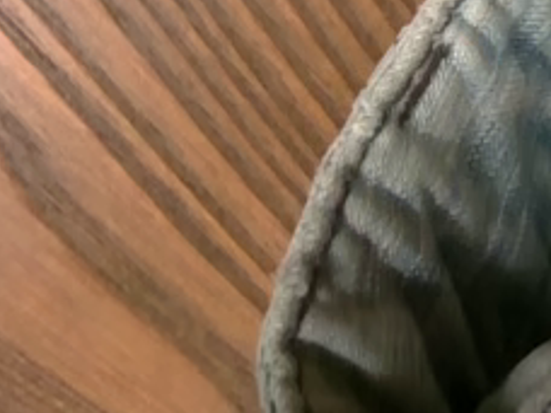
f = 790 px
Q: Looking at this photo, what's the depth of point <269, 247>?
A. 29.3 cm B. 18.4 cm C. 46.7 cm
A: B. 18.4 cm
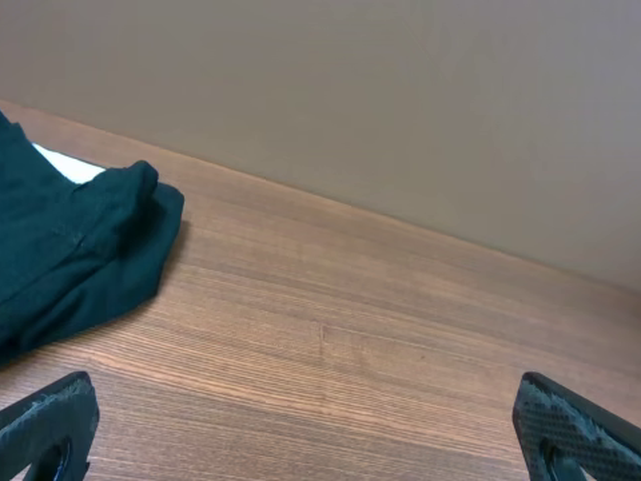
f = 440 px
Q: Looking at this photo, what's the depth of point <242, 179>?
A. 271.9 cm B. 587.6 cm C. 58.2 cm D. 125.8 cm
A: C. 58.2 cm
